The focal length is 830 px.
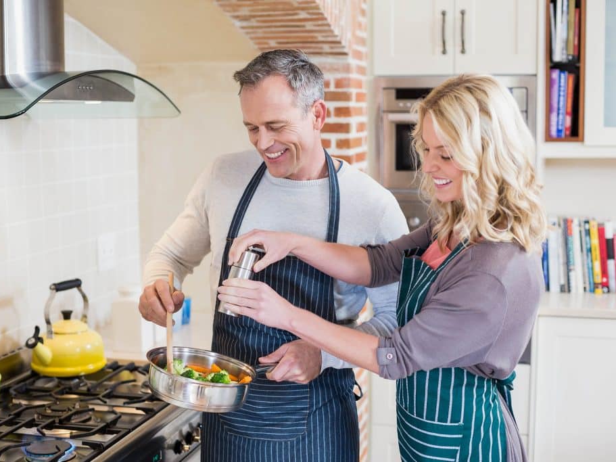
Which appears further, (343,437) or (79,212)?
(79,212)

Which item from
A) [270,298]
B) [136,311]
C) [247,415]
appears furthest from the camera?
[136,311]

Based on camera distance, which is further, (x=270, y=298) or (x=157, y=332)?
(x=157, y=332)

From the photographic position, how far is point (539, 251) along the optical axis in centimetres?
175

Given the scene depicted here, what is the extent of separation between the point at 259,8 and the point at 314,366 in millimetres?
1346

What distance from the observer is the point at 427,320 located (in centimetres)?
167

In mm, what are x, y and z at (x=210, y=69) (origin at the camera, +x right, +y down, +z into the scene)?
(-381, -633, 3263)

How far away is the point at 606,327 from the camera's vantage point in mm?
3286

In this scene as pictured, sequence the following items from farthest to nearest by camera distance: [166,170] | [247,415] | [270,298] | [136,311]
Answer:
[166,170] → [136,311] → [247,415] → [270,298]

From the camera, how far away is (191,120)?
3.31 m

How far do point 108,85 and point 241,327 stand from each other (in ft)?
2.53

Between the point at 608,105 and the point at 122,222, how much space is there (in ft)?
6.62

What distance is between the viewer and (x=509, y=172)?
1.66m

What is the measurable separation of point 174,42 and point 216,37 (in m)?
0.17

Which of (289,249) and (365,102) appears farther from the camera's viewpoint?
(365,102)

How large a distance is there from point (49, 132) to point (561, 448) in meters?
2.33

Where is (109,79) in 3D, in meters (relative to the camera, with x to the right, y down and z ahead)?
(-0.54, -0.41, 2.26)

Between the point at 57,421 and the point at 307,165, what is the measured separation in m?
0.95

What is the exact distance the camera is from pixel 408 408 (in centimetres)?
192

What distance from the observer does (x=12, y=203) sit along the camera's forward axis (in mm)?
2582

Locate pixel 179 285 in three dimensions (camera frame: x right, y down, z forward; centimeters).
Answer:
(-37, 16, 240)

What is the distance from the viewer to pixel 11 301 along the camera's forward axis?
2.59 metres

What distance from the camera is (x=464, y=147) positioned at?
164 centimetres
